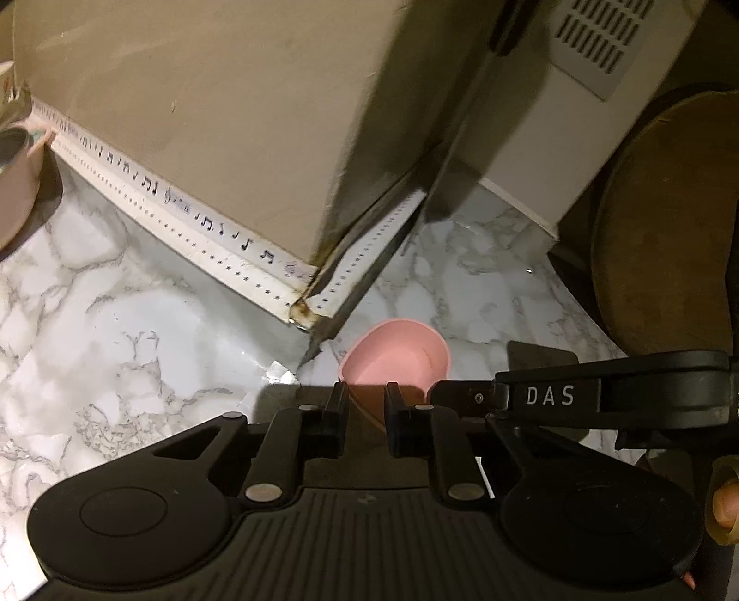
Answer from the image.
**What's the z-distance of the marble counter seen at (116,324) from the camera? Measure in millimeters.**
Approx. 183mm.

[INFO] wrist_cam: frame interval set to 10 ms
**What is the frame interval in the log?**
The frame interval is 10 ms.

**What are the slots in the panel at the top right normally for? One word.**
Ventilation

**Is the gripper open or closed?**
The gripper is open.

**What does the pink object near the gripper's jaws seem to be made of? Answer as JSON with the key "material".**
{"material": "plastic"}

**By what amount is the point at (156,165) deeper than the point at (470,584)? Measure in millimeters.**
Approx. 126mm.

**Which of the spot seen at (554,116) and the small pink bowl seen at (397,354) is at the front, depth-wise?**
The small pink bowl.

